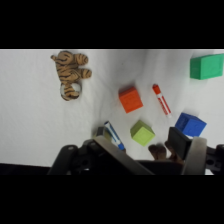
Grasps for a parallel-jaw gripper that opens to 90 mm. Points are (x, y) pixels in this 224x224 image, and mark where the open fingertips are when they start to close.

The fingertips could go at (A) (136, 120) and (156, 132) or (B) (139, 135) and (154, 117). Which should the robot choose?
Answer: A

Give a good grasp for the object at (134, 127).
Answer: [[129, 137], [147, 120]]

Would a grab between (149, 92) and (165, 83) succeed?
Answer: No

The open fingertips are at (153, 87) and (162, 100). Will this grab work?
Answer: No

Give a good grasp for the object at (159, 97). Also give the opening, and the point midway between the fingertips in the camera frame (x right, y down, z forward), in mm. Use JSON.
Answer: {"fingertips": [[156, 104], [168, 98]], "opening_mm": 43, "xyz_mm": [166, -40, 401]}

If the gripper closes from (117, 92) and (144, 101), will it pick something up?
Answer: Yes

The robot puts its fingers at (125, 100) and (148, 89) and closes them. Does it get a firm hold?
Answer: No

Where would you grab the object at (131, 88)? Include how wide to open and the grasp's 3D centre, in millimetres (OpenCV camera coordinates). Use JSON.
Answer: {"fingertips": [[119, 104], [141, 93]], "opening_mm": 78, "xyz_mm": [56, -46, 386]}

